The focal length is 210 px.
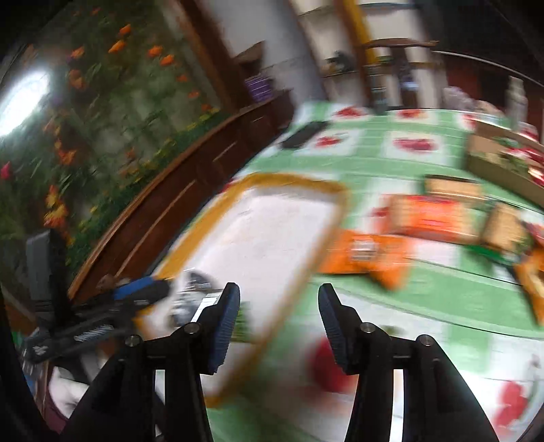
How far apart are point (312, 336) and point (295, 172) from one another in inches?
11.92

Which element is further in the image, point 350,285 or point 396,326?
point 350,285

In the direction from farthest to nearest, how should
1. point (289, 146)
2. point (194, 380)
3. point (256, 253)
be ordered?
point (289, 146) → point (256, 253) → point (194, 380)

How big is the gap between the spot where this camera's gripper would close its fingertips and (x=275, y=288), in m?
0.106

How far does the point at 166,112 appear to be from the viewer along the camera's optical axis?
3.092 feet

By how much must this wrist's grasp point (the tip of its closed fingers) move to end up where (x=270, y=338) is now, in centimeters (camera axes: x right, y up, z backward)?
(-0.8, -6.4, -5.4)

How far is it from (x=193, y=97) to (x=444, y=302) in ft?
4.885

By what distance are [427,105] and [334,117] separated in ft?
2.351

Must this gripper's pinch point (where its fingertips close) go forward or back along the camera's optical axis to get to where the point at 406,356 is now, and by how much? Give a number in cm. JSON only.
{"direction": "back", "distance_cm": 7.2}

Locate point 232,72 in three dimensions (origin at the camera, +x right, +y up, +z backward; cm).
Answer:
(-33.7, 120.5, -119.0)

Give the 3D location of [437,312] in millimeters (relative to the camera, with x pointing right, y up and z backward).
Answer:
(151, -74, -144)

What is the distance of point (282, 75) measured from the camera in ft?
4.641

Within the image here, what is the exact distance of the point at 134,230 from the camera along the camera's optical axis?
0.849m

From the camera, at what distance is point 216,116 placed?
46.84 inches

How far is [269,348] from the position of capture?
0.187 m

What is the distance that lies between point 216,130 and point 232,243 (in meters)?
1.125

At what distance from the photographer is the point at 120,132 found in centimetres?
74.7

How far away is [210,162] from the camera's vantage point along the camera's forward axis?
1.174m

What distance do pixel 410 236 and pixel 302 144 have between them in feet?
1.146

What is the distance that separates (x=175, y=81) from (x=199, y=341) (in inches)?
56.26

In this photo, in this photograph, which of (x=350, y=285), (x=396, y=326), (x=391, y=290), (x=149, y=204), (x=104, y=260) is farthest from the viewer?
(x=149, y=204)

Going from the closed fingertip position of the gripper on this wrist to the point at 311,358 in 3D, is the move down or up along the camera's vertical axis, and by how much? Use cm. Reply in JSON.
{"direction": "down", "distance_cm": 7.8}

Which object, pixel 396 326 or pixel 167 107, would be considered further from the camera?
pixel 167 107

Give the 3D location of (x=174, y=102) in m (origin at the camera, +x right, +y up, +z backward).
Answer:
(-0.622, 0.794, -0.968)

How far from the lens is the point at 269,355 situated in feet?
0.597

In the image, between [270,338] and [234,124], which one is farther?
[234,124]

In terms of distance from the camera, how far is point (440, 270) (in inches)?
6.62
